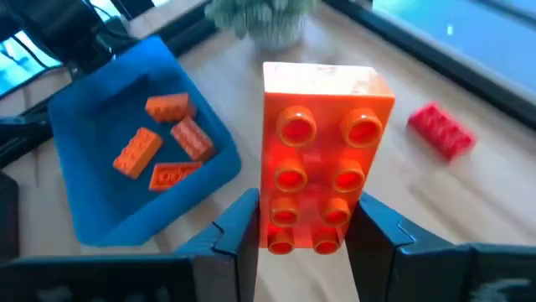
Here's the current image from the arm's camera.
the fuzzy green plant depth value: 0.335 m
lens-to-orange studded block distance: 0.077 m
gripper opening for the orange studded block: 0.032 m
